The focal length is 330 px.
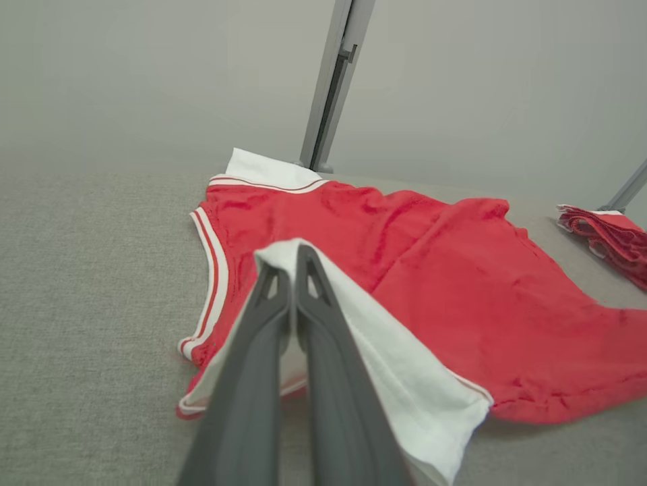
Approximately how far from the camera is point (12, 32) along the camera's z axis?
0.48 meters

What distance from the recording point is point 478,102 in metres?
0.78

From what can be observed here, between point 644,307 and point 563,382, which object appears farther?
point 644,307

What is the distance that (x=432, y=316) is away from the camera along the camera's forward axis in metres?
0.29

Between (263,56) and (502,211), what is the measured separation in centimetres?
49.5

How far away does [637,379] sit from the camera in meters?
0.26

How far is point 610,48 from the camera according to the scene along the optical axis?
0.76m

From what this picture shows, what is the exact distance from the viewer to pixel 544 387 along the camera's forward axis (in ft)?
0.81

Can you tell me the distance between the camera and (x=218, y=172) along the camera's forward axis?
0.41 m

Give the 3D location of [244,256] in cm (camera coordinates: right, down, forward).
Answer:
(-6.9, 1.1, 28.8)

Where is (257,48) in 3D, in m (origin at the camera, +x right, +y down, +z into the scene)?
(-0.124, -0.364, 0.596)

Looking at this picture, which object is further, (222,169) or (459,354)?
(222,169)

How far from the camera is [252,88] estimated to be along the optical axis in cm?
64.0

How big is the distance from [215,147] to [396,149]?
43.1cm

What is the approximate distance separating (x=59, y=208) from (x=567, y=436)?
46.2 centimetres

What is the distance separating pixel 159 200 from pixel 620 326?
0.45 m
